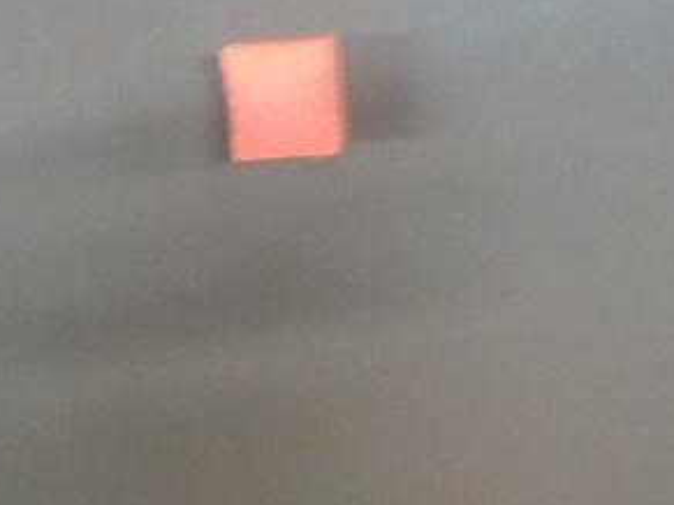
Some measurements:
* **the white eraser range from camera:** Not in view.
* **orange block pixel:** (281,96)
